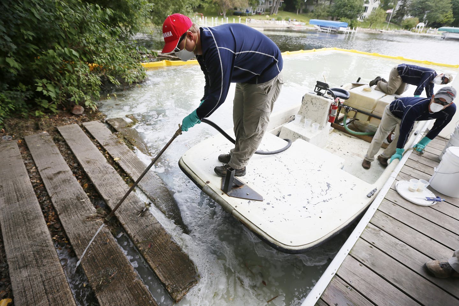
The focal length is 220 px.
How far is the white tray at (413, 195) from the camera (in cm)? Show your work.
Edges: (395, 184), (436, 202)
Real size ~ 42.1 cm
Size in pixels = sqrt((436 - 395)**2 + (202 - 184)**2) = 45 px
Distance = focal length * real size / size in pixels = 220 * 42.1 / 45 = 205.8 cm
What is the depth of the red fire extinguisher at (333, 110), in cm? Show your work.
Edges: (337, 97), (330, 122)
Real size ~ 34.6 cm
Size in pixels = sqrt((337 - 330)**2 + (122 - 97)**2) = 26 px
Distance = focal length * real size / size in pixels = 220 * 34.6 / 26 = 292.8 cm
